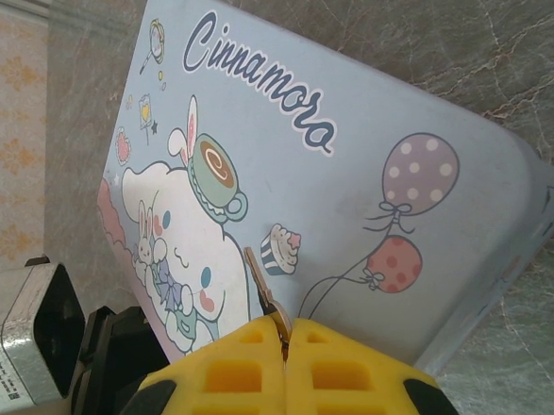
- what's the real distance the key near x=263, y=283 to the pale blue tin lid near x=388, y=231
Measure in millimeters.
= 41
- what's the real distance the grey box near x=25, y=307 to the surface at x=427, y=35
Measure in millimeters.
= 188
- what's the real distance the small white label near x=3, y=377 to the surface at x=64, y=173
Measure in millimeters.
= 454
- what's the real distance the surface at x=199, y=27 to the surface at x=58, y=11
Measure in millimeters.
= 575
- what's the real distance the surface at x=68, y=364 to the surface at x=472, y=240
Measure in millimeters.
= 160
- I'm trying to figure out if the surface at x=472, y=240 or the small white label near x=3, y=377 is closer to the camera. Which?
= surface at x=472, y=240
